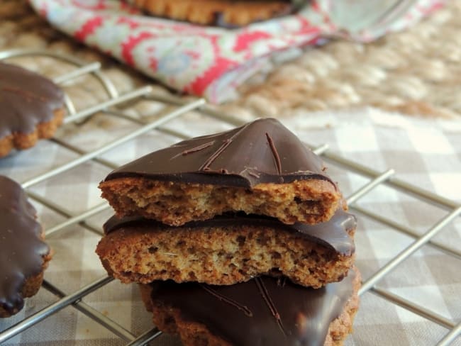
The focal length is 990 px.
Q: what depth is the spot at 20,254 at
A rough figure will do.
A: Around 25 centimeters
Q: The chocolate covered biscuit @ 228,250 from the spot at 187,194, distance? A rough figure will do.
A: Around 2 centimeters
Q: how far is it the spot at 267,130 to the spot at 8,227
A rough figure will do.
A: Around 7 centimeters
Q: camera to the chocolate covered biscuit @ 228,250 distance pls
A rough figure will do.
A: Around 24 centimeters
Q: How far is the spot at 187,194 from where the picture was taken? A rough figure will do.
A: Around 24 centimeters
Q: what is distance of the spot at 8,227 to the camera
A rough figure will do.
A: Around 26 centimeters
